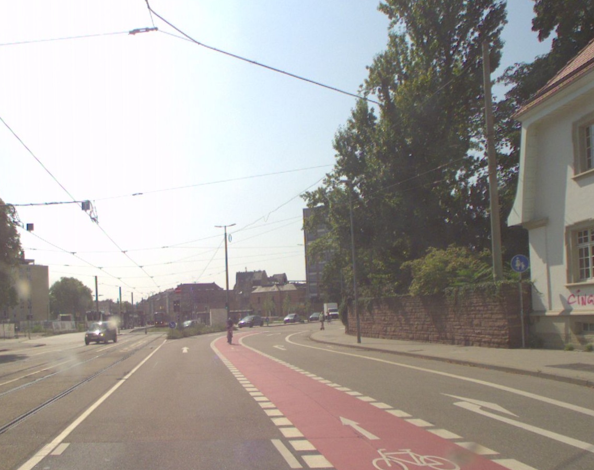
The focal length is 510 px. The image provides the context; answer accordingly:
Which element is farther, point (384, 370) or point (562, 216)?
point (562, 216)

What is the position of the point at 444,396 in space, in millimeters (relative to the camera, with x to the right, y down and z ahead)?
(2580, 2919, 9558)

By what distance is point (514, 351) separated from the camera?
18093mm

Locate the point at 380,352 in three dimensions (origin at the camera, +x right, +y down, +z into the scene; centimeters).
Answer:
(337, 502, 2247)

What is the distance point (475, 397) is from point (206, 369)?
818 cm

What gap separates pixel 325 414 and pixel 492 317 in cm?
1413

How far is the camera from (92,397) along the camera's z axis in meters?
9.43

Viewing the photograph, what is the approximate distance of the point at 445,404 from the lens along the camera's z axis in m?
8.75

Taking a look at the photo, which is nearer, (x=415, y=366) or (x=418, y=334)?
(x=415, y=366)

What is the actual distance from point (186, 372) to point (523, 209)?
1290 cm

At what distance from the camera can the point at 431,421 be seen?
7.25m

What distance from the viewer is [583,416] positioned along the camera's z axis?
781cm

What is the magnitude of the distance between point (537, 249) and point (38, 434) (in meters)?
17.8

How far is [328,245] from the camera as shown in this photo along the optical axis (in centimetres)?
5436

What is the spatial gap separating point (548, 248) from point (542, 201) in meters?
1.62

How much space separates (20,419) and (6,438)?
1.50m

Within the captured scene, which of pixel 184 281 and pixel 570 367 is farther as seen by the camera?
pixel 184 281

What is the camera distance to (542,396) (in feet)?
31.7

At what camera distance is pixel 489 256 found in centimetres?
2544

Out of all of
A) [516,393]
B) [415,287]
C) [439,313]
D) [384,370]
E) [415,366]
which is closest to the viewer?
[516,393]

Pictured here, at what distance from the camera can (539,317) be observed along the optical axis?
1912cm

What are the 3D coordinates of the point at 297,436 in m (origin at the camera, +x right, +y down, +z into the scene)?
(-0.02, 2.47, 6.16)

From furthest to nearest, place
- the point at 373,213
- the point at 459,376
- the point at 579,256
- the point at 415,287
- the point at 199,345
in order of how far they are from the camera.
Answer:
the point at 373,213 > the point at 199,345 > the point at 415,287 > the point at 579,256 > the point at 459,376
